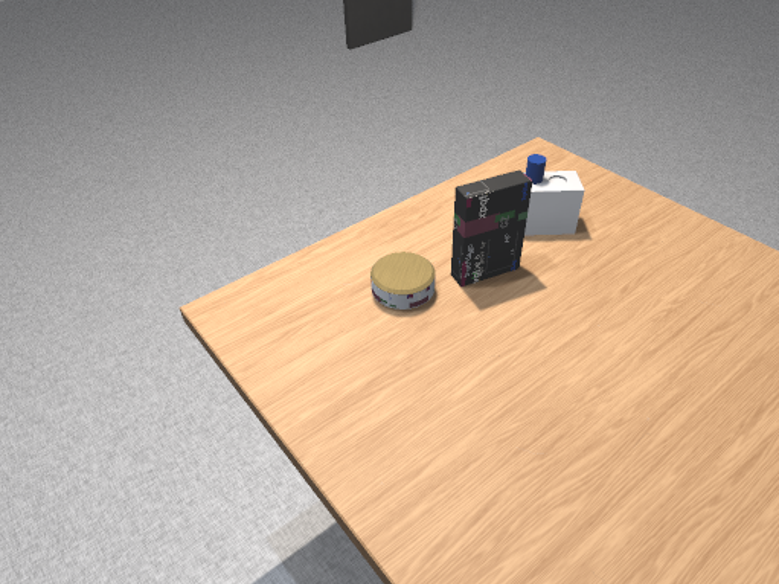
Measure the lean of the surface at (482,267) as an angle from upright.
Around 0°.
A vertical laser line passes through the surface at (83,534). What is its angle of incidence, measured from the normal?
Around 0°.
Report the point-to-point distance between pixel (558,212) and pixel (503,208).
Around 15 centimetres.
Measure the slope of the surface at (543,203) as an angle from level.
Around 90°.
